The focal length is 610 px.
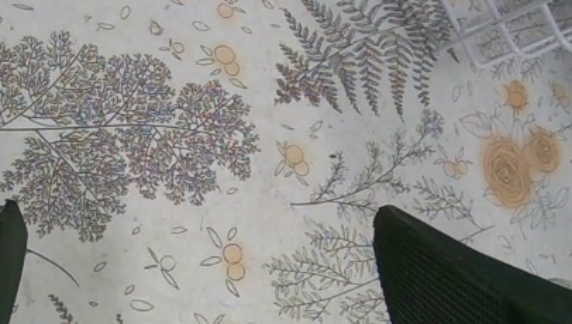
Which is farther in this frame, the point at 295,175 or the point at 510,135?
the point at 510,135

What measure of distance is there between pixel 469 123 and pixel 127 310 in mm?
236

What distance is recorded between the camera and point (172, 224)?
0.260m

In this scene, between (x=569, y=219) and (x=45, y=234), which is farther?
(x=569, y=219)

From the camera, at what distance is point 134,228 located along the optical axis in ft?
0.821

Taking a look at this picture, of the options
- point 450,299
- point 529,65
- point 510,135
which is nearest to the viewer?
point 450,299

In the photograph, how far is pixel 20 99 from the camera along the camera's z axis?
0.771ft

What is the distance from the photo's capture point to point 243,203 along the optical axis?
0.281 metres

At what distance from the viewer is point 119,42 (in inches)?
10.41

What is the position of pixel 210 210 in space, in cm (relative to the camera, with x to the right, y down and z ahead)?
(-3.5, 2.2, 27.2)

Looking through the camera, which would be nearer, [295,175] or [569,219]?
[295,175]

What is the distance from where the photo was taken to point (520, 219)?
0.383 metres

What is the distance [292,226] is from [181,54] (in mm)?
97

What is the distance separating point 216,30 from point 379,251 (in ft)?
0.585

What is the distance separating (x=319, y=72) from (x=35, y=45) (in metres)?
0.147

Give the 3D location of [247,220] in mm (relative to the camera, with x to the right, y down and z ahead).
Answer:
(-19, 27, 281)

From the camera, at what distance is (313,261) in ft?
0.971

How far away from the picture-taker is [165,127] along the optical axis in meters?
0.268

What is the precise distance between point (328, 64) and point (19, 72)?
163 millimetres

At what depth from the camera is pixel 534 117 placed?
41.5cm

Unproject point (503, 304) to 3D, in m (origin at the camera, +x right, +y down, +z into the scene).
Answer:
(0.030, 0.020, 0.090)

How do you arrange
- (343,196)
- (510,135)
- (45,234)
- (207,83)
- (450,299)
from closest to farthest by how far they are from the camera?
(450,299), (45,234), (207,83), (343,196), (510,135)

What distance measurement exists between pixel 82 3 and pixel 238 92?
8.5 centimetres
